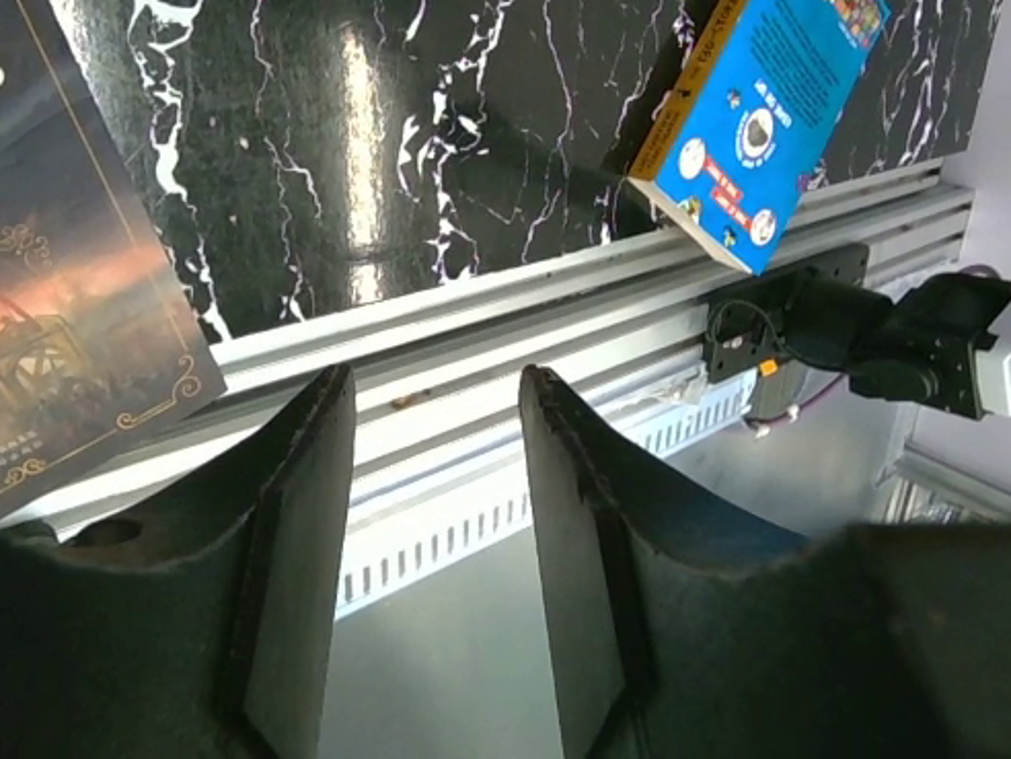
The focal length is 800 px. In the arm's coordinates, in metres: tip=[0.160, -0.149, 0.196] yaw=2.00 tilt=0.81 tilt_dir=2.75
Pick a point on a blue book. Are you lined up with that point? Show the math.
Blue book: pixel (728, 157)
Spot straight below the gripper: (133, 182)
Error right in the image ≈ 0.331 m
Error up in the image ≈ -0.025 m (measured in the arm's xy plane; from this camera angle, the point appears above the landing spot)
Image right, in the arm's axes = (cos(yaw), sin(yaw)) = (cos(2.00), sin(2.00)) = (-0.416, 0.909)
Image up, in the arm's axes = (-sin(yaw), cos(yaw)) = (-0.909, -0.416)
Move = error right × image right + error up × image up = 0.331 × (-0.416, 0.909) + (-0.025) × (-0.909, -0.416) = (-0.115, 0.311) m
Goal = tip + move = (0.160, -0.149) + (-0.115, 0.311) = (0.045, 0.162) m
Length of the move = √((-0.115)² + 0.311²) = 0.332 m
Lined up (within 0.02 m)? 0.332 ≥ 0.02, so no
